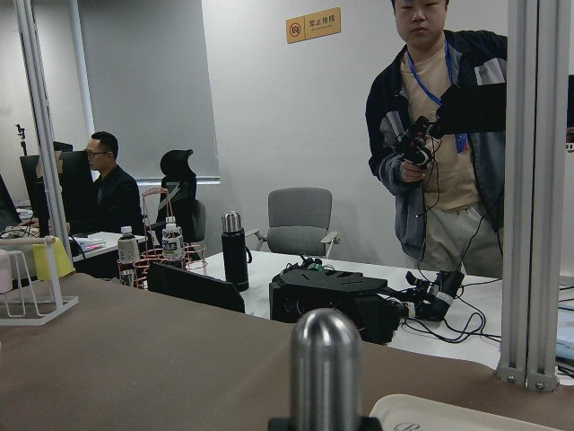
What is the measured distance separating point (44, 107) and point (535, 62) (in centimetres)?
116.0

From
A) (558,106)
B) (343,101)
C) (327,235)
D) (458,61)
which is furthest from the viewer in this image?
(343,101)

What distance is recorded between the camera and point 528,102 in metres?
0.486

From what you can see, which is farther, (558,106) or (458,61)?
(458,61)

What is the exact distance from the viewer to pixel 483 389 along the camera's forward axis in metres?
0.548

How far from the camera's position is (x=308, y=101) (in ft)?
9.224

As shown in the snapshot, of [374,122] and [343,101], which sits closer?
[374,122]

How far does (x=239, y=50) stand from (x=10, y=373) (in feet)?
9.122

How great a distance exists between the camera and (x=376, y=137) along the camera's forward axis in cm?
157.2

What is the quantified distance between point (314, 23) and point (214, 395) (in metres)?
2.596

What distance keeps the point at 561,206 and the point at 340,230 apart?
237.7 centimetres

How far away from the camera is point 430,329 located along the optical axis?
94.2 centimetres

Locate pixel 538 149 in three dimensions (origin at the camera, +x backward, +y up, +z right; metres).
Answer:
(-0.488, 0.076, 0.295)

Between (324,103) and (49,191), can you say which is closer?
(49,191)

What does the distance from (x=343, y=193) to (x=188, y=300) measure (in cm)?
191.7

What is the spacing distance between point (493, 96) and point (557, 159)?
63.8cm

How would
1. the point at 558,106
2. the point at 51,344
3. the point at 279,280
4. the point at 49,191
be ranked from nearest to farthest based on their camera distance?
1. the point at 558,106
2. the point at 51,344
3. the point at 279,280
4. the point at 49,191

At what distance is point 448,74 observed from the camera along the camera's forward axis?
1.388 meters

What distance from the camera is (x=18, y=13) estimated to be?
1.086 meters

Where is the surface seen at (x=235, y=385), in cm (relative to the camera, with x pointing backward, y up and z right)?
(-60.3, -24.9, -7.7)

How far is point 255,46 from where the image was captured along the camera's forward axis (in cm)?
296.5

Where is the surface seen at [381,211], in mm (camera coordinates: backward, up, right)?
(-2678, 18, 604)

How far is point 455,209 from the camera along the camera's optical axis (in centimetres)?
146.2
